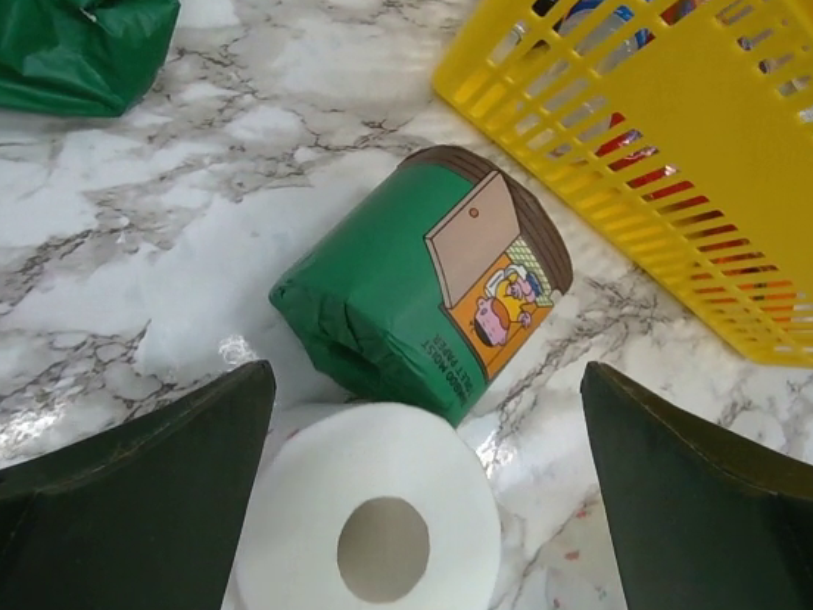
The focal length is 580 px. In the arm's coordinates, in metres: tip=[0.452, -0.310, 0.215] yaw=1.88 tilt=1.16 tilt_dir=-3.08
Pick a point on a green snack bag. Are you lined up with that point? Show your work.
Green snack bag: pixel (74, 22)
Going straight down, the gripper lands at: (262, 409)
Offset right in the image ≈ -0.106 m
Offset up in the image ≈ 0.168 m
Image right, in the arm's axes = (cos(yaw), sin(yaw)) = (cos(1.88), sin(1.88)) = (-0.304, 0.953)
Image up, in the arm's axes = (-sin(yaw), cos(yaw)) = (-0.953, -0.304)
Move = offset right × image right + offset up × image up = -0.106 × (-0.304, 0.953) + 0.168 × (-0.953, -0.304) = (-0.128, -0.152) m
Goal = tip + move = (0.452, -0.310) + (-0.128, -0.152) = (0.324, -0.462) m
Length of the move = √((-0.128)² + (-0.152)²) = 0.199 m
Lined up (within 0.02 m)? 0.199 ≥ 0.02, so no
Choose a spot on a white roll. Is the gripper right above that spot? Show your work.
White roll: pixel (373, 538)
Going straight down, the gripper lands at: (262, 409)
Offset right in the image ≈ 0.022 m
Offset up in the image ≈ -0.052 m
Image right, in the arm's axes = (cos(yaw), sin(yaw)) = (cos(1.88), sin(1.88)) = (-0.304, 0.953)
Image up, in the arm's axes = (-sin(yaw), cos(yaw)) = (-0.953, -0.304)
Move = offset right × image right + offset up × image up = 0.022 × (-0.304, 0.953) + (-0.052) × (-0.953, -0.304) = (0.043, 0.037) m
Goal = tip + move = (0.452, -0.310) + (0.043, 0.037) = (0.495, -0.273) m
Length of the move = √(0.043² + 0.037²) = 0.057 m
Lined up (within 0.02 m)? 0.057 ≥ 0.02, so no
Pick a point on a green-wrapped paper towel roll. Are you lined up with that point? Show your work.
Green-wrapped paper towel roll: pixel (419, 298)
Going straight down, the gripper lands at: (262, 409)
Offset right in the image ≈ 0.038 m
Offset up in the image ≈ 0.043 m
Image right, in the arm's axes = (cos(yaw), sin(yaw)) = (cos(1.88), sin(1.88)) = (-0.304, 0.953)
Image up, in the arm's axes = (-sin(yaw), cos(yaw)) = (-0.953, -0.304)
Move = offset right × image right + offset up × image up = 0.038 × (-0.304, 0.953) + 0.043 × (-0.953, -0.304) = (-0.053, 0.023) m
Goal = tip + move = (0.452, -0.310) + (-0.053, 0.023) = (0.399, -0.287) m
Length of the move = √((-0.053)² + 0.023²) = 0.058 m
Lined up (within 0.02 m)? 0.058 ≥ 0.02, so no
